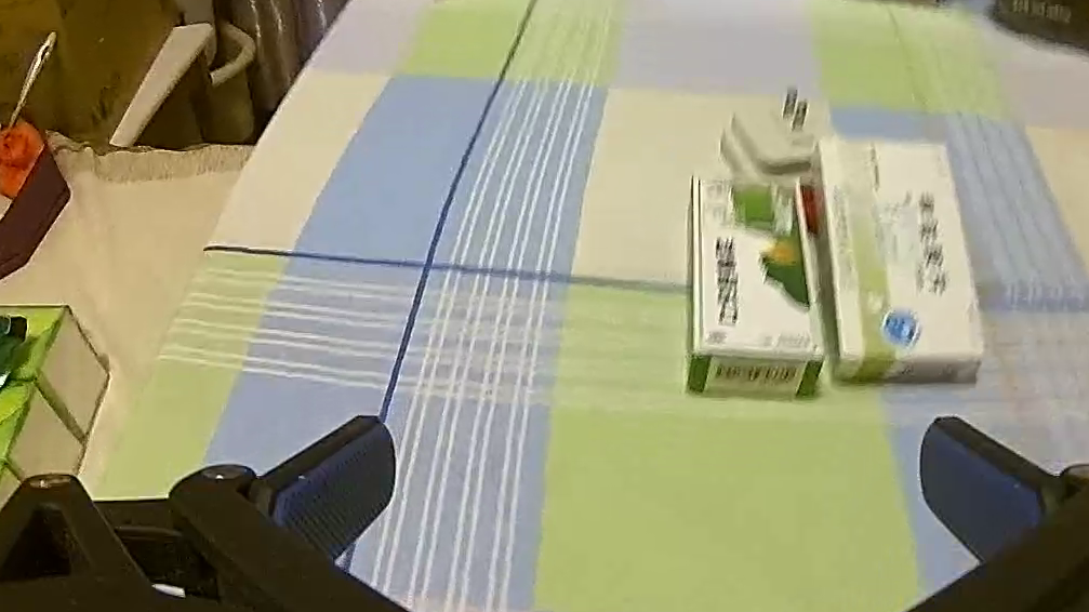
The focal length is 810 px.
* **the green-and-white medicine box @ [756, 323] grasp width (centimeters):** 5.5
